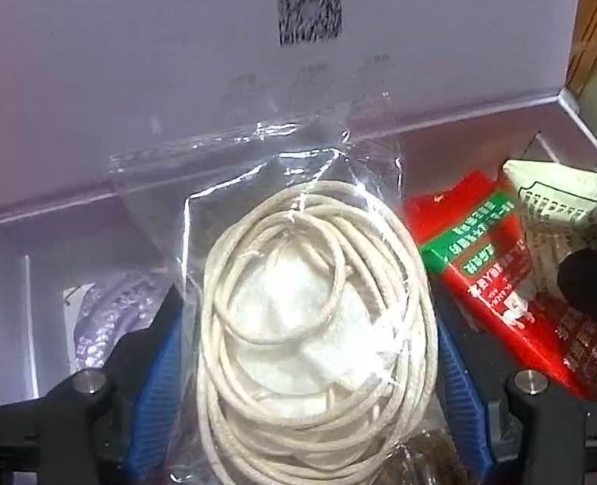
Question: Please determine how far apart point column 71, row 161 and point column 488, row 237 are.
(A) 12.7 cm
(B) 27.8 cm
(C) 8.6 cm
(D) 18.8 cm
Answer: (A)

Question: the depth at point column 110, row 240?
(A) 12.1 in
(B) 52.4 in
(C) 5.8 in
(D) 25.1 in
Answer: (C)

